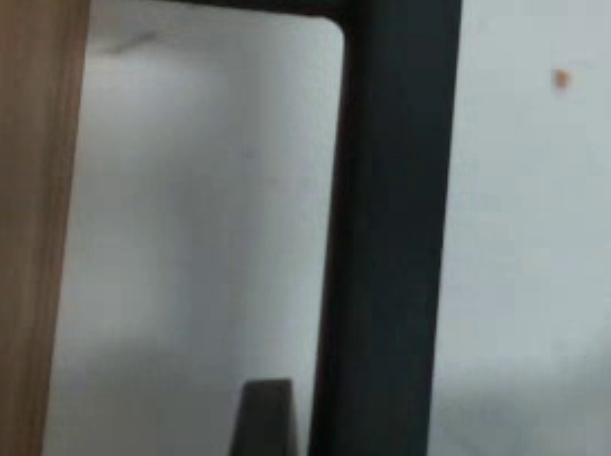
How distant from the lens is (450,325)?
24.0 centimetres

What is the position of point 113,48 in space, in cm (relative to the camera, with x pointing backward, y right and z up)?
(-24.3, -3.4, 3.2)

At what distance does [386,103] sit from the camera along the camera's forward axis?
15.7 cm

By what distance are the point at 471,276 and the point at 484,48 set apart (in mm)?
42

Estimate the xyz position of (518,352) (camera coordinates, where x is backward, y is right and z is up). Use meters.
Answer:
(-0.241, 0.038, -0.022)

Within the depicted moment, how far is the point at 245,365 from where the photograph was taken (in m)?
0.238

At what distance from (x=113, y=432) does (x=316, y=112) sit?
67 millimetres

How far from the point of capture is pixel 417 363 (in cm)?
15.9

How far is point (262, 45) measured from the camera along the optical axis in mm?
245

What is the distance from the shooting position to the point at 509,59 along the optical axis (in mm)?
247

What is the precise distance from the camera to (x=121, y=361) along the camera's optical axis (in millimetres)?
237

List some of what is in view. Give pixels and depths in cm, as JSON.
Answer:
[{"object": "black handle", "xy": [383, 162], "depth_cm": 15.6}]

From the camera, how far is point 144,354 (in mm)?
237
